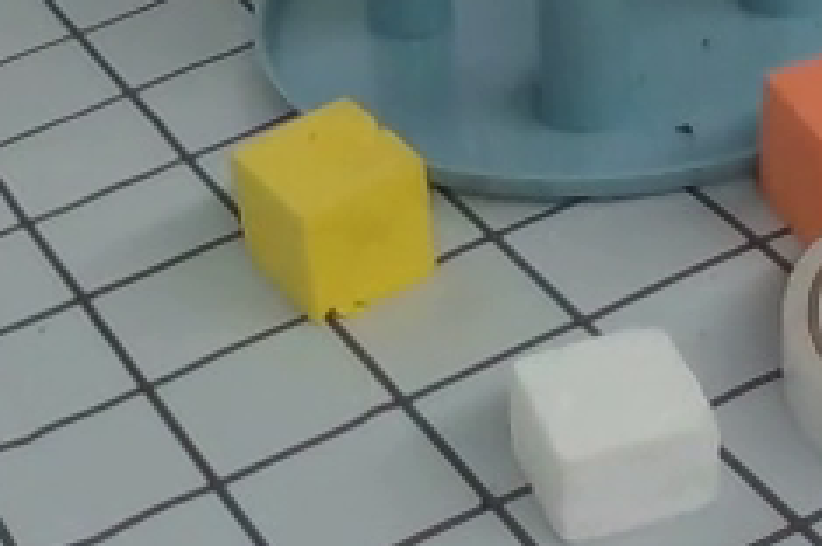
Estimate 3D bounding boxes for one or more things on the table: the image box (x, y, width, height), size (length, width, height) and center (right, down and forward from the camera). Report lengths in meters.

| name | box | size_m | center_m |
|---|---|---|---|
| white cube | [511, 329, 210, 213] | [0.038, 0.031, 0.028] | [0.040, 0.037, 0.456] |

